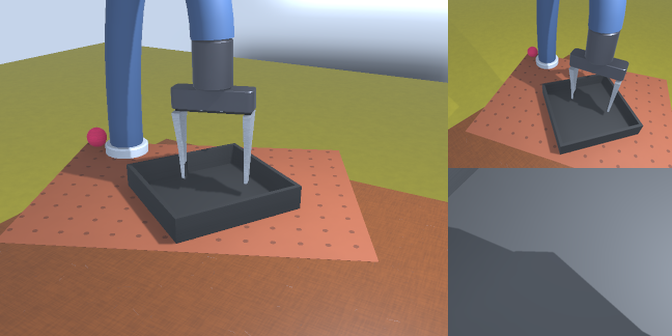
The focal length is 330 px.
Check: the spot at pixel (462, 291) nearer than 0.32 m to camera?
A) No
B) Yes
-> B
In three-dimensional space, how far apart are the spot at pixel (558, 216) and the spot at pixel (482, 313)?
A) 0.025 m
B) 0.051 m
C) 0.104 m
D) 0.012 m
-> B
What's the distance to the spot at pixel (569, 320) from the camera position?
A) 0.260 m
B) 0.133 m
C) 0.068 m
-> B
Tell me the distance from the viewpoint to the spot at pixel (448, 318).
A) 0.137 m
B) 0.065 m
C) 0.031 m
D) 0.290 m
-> A
